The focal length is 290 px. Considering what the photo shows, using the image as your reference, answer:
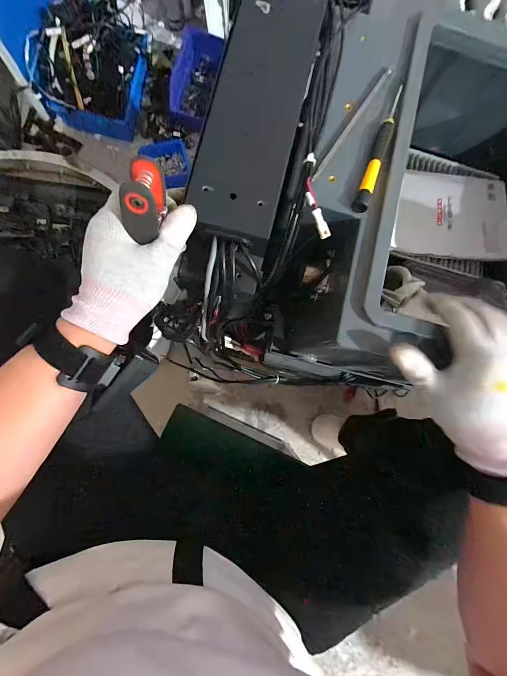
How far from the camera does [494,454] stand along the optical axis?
0.228 metres

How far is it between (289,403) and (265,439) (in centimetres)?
13.5

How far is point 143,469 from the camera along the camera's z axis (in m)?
0.438

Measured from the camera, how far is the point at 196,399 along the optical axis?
2.509ft

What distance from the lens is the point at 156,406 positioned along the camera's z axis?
752mm

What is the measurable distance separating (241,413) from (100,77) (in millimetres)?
954

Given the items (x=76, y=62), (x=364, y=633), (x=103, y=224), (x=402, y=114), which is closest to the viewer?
(x=103, y=224)

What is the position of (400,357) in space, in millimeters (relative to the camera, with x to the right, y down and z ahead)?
(123, 17, 242)

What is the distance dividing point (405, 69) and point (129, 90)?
0.802 metres

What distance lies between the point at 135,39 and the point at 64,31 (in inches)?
6.75

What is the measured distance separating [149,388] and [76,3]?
3.135 feet

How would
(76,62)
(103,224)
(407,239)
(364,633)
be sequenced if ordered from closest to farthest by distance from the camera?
(103,224) < (407,239) < (76,62) < (364,633)

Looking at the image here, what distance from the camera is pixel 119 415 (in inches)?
16.92

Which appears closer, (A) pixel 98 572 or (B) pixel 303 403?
(A) pixel 98 572

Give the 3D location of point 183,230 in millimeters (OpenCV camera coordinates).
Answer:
(-58, -90, 240)

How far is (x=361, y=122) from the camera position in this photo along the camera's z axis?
0.932 feet

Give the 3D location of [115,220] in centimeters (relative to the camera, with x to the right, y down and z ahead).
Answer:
(-10.7, -9.1, 22.3)

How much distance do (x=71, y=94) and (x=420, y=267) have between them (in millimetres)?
936

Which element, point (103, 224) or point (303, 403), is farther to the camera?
point (303, 403)

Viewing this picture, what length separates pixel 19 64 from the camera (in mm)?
669

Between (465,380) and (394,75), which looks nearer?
(465,380)

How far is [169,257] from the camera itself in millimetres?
239

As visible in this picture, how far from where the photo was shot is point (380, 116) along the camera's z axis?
0.927 feet
